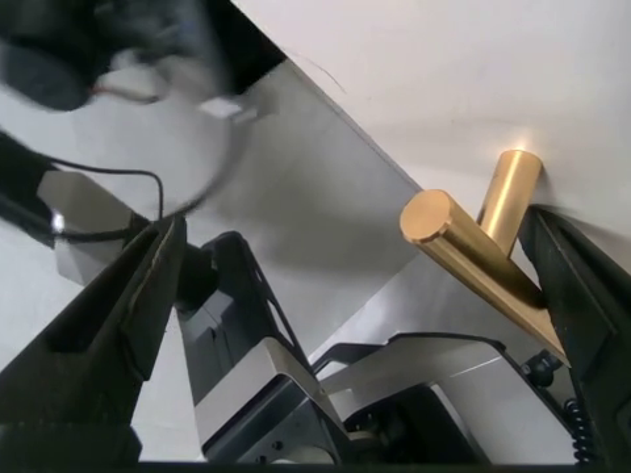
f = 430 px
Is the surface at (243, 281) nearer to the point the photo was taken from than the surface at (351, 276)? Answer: Yes.
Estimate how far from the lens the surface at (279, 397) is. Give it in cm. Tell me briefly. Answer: Around 46.1 cm.
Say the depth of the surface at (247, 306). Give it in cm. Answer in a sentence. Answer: It's 56.1 cm away.
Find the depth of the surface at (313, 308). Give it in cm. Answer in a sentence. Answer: Its depth is about 103.1 cm.
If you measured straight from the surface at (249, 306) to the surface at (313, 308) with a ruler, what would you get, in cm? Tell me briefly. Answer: About 48.5 cm apart.
